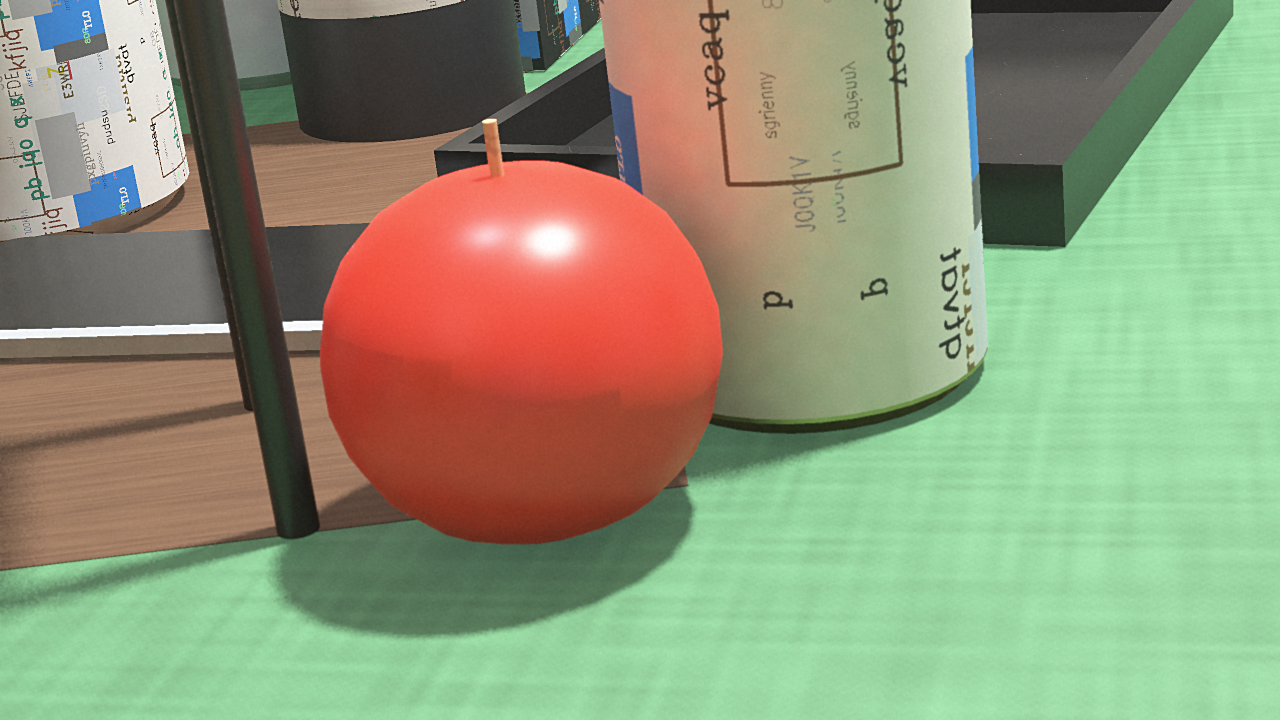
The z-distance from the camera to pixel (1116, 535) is 36.9 cm.
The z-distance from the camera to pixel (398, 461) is 36.4 cm.
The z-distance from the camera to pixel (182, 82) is 44.0 cm.
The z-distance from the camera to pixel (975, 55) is 67.4 cm.
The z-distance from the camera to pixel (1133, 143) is 57.0 cm.
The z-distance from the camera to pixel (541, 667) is 34.8 cm.
